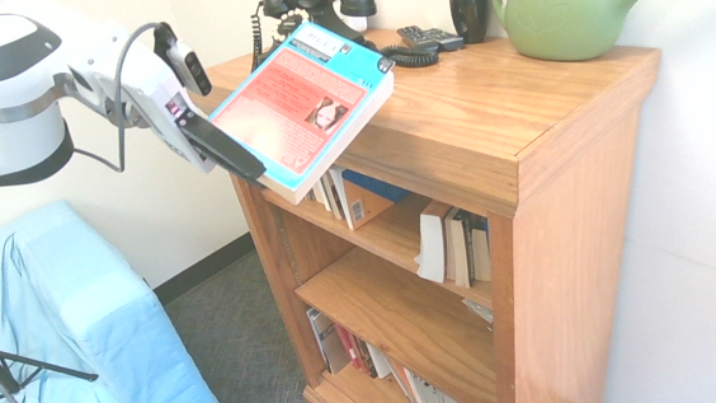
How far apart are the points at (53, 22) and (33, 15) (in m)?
0.023
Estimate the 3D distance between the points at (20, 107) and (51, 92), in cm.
3.8
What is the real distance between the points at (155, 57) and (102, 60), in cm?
5.1
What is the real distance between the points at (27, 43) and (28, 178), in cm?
15.8
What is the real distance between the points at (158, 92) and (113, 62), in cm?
4.5
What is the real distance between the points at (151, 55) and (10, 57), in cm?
14.3
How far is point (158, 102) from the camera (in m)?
0.481
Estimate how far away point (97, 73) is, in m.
0.473
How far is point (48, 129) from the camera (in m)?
0.547
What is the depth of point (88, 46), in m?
0.480
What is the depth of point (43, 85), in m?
0.516
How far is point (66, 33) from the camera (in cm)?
53.4
